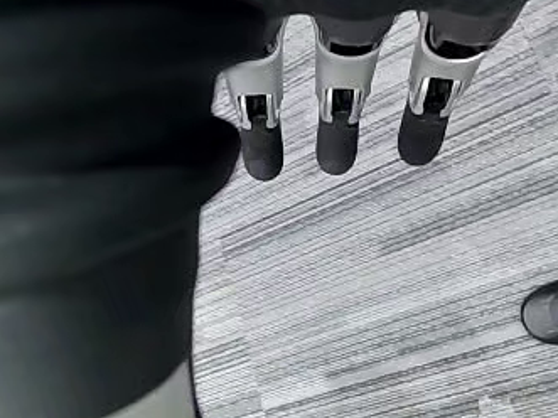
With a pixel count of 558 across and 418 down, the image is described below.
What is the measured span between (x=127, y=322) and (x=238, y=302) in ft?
2.135

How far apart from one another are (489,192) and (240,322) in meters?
0.363

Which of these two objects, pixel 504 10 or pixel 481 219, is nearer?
pixel 504 10

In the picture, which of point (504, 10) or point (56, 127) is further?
point (504, 10)

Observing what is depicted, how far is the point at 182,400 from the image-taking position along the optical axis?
2.90 inches

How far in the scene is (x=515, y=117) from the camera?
1.829ft

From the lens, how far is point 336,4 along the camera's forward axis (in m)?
0.087

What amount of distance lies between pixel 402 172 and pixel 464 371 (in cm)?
23.9

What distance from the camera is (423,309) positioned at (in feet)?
1.927

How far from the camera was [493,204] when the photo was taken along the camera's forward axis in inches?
22.06

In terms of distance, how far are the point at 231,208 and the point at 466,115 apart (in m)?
0.333

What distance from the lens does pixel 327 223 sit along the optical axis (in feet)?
2.132

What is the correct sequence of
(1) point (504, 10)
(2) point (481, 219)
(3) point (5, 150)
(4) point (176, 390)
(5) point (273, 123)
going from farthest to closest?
(2) point (481, 219) → (5) point (273, 123) → (1) point (504, 10) → (4) point (176, 390) → (3) point (5, 150)

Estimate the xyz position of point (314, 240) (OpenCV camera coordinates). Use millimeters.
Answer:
(46, 41, 657)

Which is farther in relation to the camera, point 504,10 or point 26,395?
point 504,10

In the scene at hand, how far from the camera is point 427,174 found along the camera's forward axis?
23.57 inches

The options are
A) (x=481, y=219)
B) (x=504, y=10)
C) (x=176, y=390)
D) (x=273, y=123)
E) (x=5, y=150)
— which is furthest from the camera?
(x=481, y=219)

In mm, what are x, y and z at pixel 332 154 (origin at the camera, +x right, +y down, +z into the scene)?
(20, -21, 191)

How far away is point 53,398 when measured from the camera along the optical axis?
0.062m

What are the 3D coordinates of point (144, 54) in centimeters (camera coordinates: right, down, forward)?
(-1.3, -1.5, 5.0)

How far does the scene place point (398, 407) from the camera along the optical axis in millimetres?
591

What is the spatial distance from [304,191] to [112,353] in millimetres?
611

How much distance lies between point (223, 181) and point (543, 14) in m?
0.609
